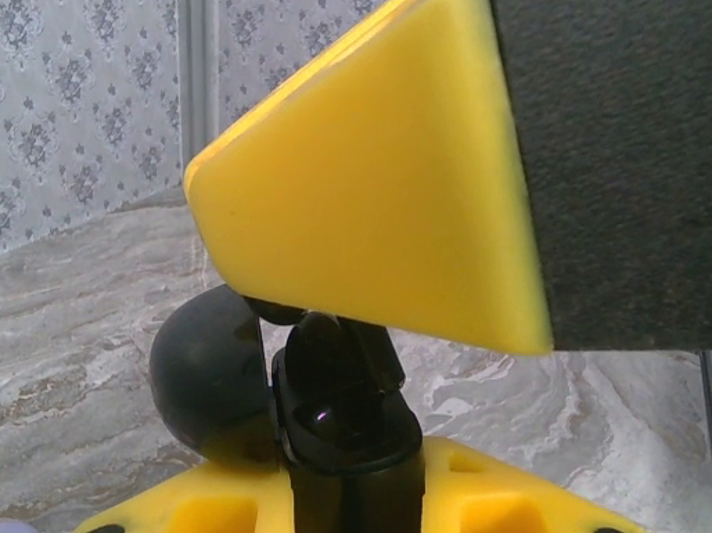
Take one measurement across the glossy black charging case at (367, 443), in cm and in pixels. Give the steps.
Actual size ≈ 1.9 cm
Edge pixels: (285, 459), (421, 434)
Size in the image = √((421 - 285)² + (459 - 434)²) = 138 px
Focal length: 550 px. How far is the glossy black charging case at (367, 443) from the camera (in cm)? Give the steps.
Depth = focal length × actual size / size in the image = 550 × 1.9 / 138 = 7.6 cm
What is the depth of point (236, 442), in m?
0.069
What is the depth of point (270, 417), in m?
0.068
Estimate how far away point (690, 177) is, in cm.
5.0
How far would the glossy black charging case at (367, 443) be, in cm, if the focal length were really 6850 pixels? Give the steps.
Depth = focal length × actual size / size in the image = 6850 × 1.9 / 138 = 94.3 cm
